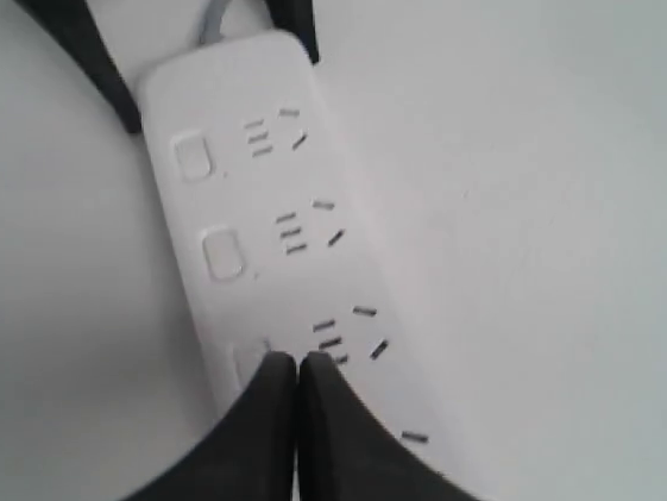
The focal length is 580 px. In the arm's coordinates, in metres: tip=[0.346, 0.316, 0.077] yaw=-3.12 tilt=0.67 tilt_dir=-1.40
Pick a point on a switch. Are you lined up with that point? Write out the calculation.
Switch: at (193, 157)
Spot straight below the gripper: (315, 436)
Gap right in the image ~ -0.045 m
Gap up in the image ~ 0.097 m
Image right, in the arm's axes = (cos(yaw), sin(yaw)) = (cos(-3.12), sin(-3.12)) = (-1.000, -0.022)
Image up, in the arm's axes = (-sin(yaw), cos(yaw)) = (0.022, -1.000)
Move = gap right * image right + gap up * image up = -0.045 * (-1.000, -0.022) + 0.097 * (0.022, -1.000) = (0.047, -0.096) m
New position = tip + move = (0.346, 0.316) + (0.047, -0.096) = (0.393, 0.220) m
Distance to move = sqrt(0.047**2 + (-0.096)**2) = 0.107 m
Lined up (within 0.02 m)? 0.107 >= 0.02, so no
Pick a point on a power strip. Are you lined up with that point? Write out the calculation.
Power strip: at (278, 264)
Spot straight below the gripper: (315, 436)
Gap right in the image ~ -0.012 m
Gap up in the image ~ 0.055 m
Image right, in the arm's axes = (cos(yaw), sin(yaw)) = (cos(-3.12), sin(-3.12)) = (-1.000, -0.022)
Image up, in the arm's axes = (-sin(yaw), cos(yaw)) = (0.022, -1.000)
Move = gap right * image right + gap up * image up = -0.012 * (-1.000, -0.022) + 0.055 * (0.022, -1.000) = (0.013, -0.055) m
New position = tip + move = (0.346, 0.316) + (0.013, -0.055) = (0.359, 0.261) m
Distance to move = sqrt(0.013**2 + (-0.055)**2) = 0.057 m
Lined up (within 0.02 m)? 0.057 >= 0.02, so no
